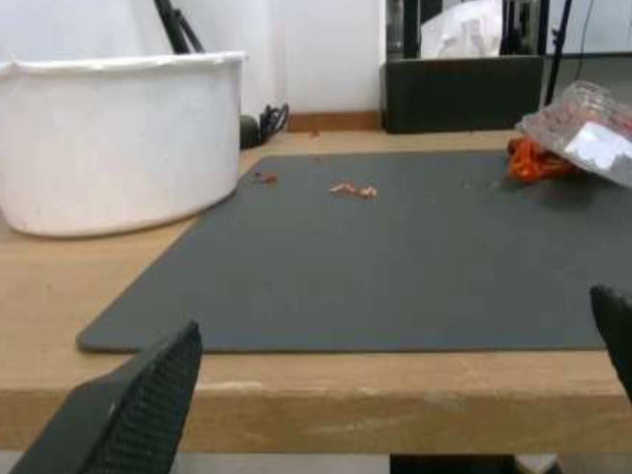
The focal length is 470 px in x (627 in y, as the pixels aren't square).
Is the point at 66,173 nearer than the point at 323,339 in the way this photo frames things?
No

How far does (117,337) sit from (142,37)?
0.694 meters

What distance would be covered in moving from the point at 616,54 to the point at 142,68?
9.202 ft

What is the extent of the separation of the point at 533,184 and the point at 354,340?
0.269 metres

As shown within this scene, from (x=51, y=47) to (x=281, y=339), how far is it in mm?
820

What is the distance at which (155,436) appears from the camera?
93 millimetres

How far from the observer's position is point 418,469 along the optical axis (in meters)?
1.205

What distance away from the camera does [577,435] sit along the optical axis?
0.540 ft

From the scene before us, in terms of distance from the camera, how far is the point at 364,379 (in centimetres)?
18.2

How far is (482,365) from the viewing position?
184 millimetres

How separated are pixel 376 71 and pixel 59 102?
0.531 meters

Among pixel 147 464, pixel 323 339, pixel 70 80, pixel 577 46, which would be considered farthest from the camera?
pixel 577 46

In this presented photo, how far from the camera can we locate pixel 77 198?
0.350 meters

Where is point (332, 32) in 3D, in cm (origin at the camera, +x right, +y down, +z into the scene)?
(2.7, -23.9, 75.7)

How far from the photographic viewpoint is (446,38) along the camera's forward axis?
727 millimetres

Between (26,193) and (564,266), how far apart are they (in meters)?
0.361

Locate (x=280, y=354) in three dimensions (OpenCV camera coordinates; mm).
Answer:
(-15, 38, 204)

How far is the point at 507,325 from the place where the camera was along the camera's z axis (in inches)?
8.12

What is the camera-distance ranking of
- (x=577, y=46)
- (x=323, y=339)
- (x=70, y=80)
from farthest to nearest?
(x=577, y=46) → (x=70, y=80) → (x=323, y=339)

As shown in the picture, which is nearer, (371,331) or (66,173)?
(371,331)

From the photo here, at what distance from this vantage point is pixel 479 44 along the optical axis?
71.5cm

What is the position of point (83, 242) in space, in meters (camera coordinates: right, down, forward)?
(-0.167, 0.004, 0.356)
